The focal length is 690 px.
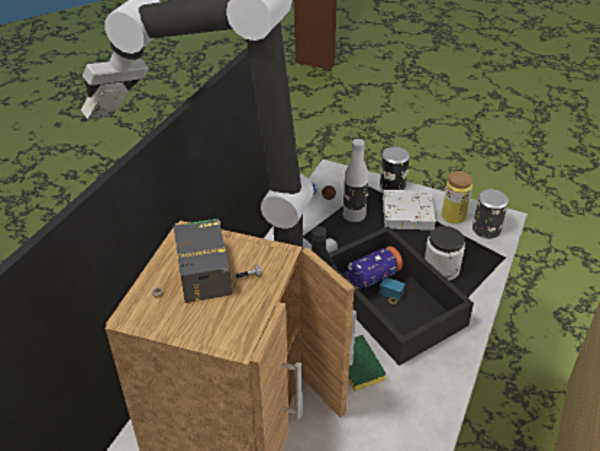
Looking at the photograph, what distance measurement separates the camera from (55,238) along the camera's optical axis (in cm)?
128.1

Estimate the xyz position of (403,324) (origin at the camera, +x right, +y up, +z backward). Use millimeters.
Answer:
(232, -220, -1539)

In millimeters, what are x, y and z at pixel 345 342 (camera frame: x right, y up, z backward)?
(81, -206, -1214)

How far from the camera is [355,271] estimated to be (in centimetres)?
154.9

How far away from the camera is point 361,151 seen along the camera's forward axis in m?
1.676

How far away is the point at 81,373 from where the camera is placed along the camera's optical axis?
4.886ft

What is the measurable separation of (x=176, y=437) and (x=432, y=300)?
668 millimetres

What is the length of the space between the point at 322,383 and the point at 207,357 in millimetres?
392

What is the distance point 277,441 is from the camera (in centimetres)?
126.0

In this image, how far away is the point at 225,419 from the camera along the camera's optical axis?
44.60 inches

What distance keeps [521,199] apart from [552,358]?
82.1 cm

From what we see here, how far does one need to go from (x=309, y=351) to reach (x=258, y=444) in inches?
9.23

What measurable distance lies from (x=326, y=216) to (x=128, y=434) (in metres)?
0.751

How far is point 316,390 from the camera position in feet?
4.596

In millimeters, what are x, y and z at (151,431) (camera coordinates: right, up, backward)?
(-259, -361, -1234)

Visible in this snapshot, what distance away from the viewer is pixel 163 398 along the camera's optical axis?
1.149m

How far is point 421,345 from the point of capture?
57.51 inches

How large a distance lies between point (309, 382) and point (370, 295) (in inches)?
11.29
